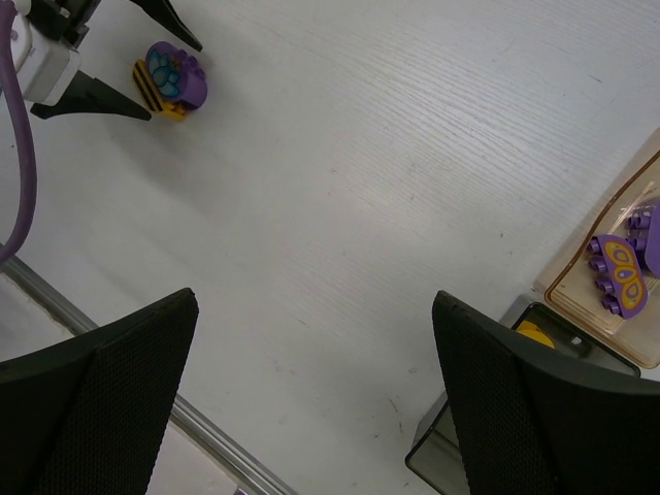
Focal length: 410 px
Sweeping sideways from the photo's centre, which direction gets you to the edge without ever passing the tan container at (593, 242), left or right? -> left
Which way should a virtual pan shift the view, left or right, so that the dark smoky container at (438, 455) drifts toward the edge? -> left
